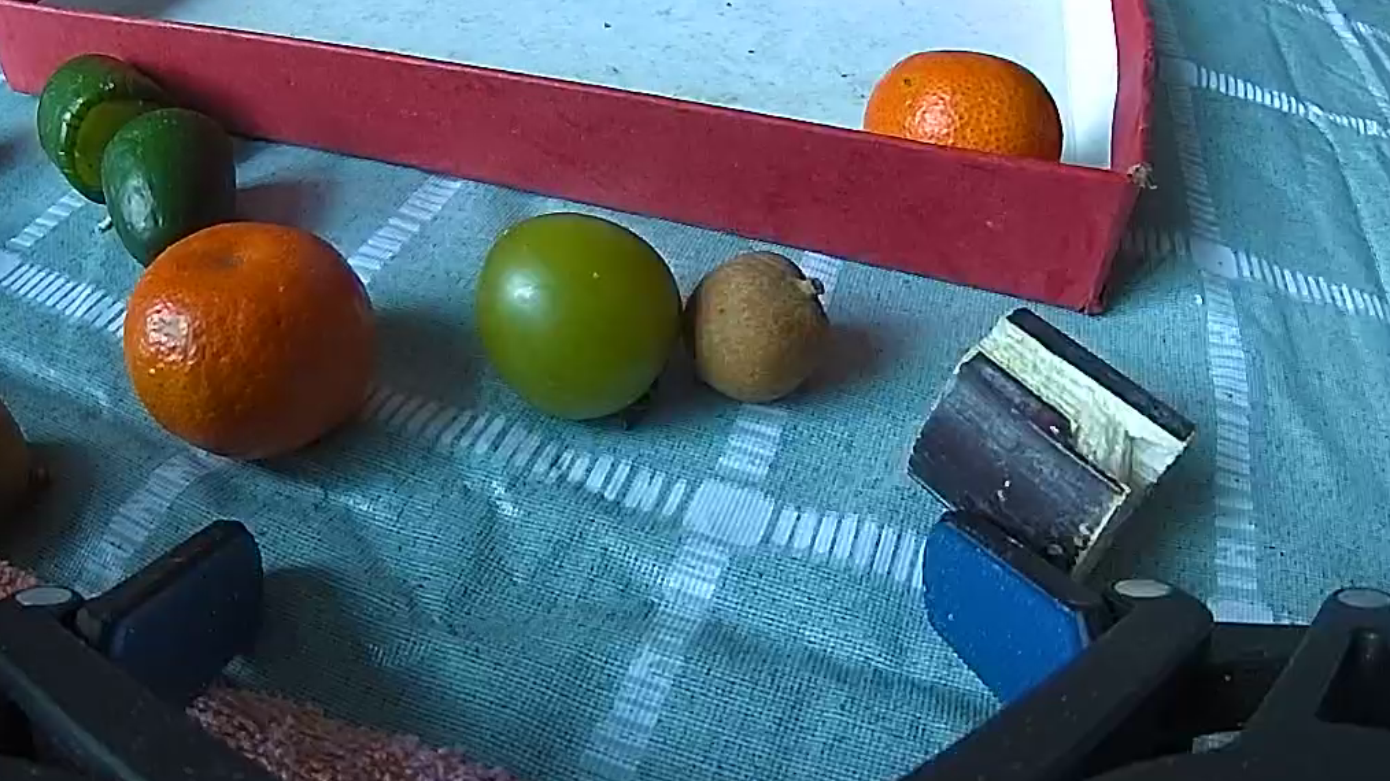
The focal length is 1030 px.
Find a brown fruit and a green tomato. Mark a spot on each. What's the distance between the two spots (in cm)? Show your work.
Brown fruit: pixel (754, 315), depth ≈ 17.1 cm
Green tomato: pixel (579, 308), depth ≈ 16.3 cm
Difference across the image ≈ 2.9 cm
Depth difference = 17.1 − 16.3 = 0.8 cm
Distance = √(difference across the image² + depth difference²) = √(2.9² + 0.8²) = 3.0 cm
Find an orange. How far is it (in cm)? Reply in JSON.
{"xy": [251, 333], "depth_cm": 15.7}
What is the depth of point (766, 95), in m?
0.267
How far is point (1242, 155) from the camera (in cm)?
24.9
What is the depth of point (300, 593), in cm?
15.1
